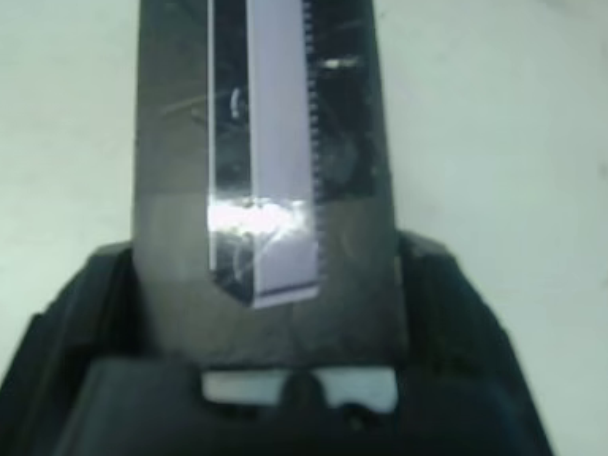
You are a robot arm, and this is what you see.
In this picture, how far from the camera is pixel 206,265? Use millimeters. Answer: around 94 mm
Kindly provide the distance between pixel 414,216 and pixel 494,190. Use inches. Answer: around 1.8 in
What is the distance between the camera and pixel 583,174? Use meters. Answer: around 0.239 m
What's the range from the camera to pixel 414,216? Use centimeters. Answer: around 20.3 cm
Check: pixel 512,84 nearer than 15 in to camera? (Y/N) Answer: Y
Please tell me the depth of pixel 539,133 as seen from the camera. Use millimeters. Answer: around 242 mm
